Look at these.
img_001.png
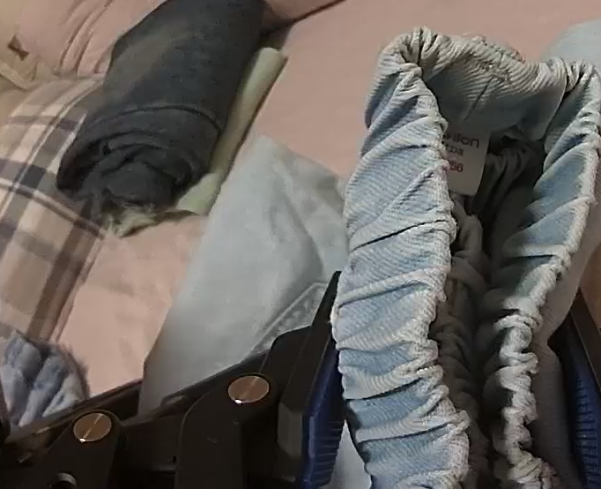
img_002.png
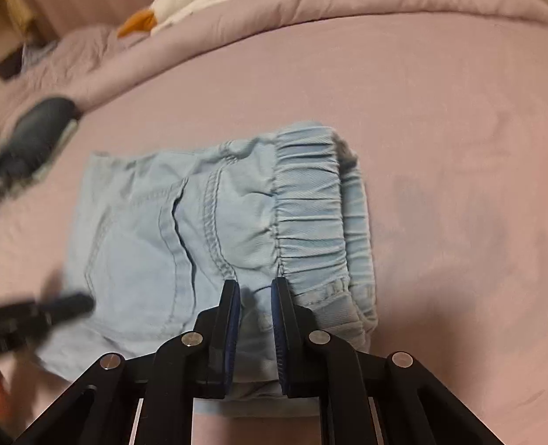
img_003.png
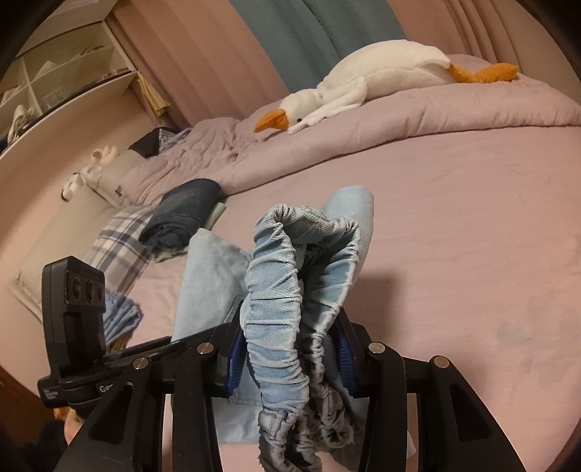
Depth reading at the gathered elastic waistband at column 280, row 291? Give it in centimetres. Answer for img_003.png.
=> The camera is 8.0 centimeters from the gathered elastic waistband at column 280, row 291.
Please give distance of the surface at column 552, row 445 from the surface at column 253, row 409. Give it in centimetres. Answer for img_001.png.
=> 5.0 centimeters
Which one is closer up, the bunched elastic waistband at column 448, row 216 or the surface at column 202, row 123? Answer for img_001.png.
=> The bunched elastic waistband at column 448, row 216.
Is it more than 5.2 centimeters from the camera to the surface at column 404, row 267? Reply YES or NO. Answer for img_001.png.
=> YES
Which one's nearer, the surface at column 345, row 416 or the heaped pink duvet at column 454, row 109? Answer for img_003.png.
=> The surface at column 345, row 416 sits closer.
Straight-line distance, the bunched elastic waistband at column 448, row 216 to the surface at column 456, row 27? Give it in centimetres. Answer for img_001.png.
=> My estimate is 28.5 centimeters.
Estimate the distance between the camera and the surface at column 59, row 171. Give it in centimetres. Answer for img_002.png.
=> Roughly 35.0 centimeters.
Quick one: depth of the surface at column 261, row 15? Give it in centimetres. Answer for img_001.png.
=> I'd say 52.5 centimeters.
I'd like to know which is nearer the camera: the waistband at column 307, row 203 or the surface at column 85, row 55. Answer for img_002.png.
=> The waistband at column 307, row 203, it seems.
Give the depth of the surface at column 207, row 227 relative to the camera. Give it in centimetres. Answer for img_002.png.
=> Roughly 13.7 centimeters from the viewpoint.
